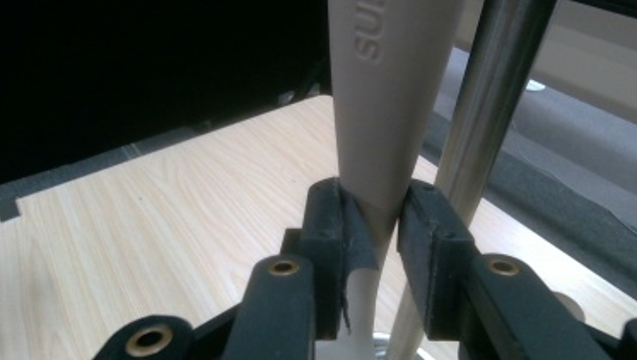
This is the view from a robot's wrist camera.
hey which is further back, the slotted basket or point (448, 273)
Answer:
There isn't a slotted basket in this view.
If you measured from the camera, would point (487, 150) or point (567, 52) be closer?
Answer:
Pretty sure it's point (487, 150).
Give a pixel on the steel pole, and its distance along the optical axis in mm.
Answer:
(479, 123), 140 mm
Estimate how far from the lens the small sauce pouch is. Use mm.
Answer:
I don't see a small sauce pouch.
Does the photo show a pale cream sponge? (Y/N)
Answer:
N
